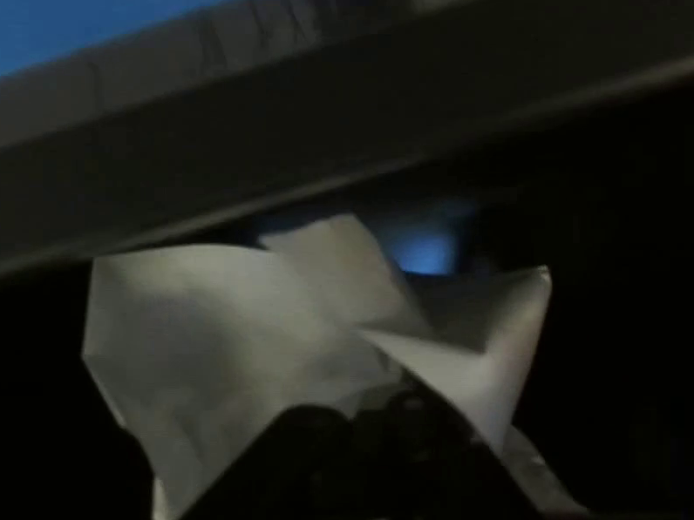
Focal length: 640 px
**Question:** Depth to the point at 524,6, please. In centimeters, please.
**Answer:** 7 cm

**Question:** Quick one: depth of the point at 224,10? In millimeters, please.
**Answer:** 74 mm

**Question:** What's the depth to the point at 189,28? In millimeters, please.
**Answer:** 76 mm

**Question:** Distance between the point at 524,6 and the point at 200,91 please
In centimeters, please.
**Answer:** 4 cm

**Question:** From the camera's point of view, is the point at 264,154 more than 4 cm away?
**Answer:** yes

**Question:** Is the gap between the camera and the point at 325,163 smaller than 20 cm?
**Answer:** yes

